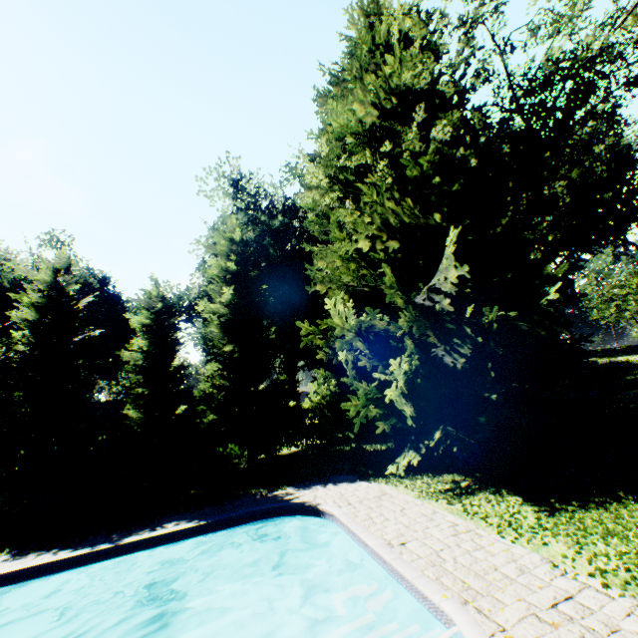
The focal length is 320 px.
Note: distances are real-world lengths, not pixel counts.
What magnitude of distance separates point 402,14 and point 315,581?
19.1 metres

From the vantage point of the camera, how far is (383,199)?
1255cm

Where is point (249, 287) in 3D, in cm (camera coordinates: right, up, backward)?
(-462, 209, -2125)

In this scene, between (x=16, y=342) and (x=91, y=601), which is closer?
(x=91, y=601)

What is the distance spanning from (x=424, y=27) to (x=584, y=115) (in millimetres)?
7513

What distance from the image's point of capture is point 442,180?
13.4 metres

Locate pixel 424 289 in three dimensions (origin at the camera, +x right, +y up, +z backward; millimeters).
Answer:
(4185, 1170, -12695)

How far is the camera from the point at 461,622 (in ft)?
16.4

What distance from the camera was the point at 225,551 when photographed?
36.0 ft

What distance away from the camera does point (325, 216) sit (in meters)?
20.0

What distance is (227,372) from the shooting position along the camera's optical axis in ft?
62.0

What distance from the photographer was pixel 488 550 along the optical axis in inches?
273

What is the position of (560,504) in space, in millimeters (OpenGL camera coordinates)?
(6465, -4972, -8531)

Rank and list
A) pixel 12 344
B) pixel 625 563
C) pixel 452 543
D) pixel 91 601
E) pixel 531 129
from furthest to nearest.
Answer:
pixel 12 344 > pixel 531 129 > pixel 91 601 > pixel 452 543 > pixel 625 563

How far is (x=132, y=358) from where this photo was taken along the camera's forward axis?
18.8 m

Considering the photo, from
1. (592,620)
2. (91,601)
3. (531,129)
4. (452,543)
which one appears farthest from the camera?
(531,129)

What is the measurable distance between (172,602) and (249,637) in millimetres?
3540

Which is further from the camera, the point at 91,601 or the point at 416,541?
the point at 91,601

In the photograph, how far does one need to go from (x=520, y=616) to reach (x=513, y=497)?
202 inches

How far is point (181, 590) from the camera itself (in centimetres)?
1034

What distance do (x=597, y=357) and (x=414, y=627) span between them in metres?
34.2

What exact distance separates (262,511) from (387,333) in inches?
324

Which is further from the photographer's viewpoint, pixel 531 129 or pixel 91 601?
pixel 531 129
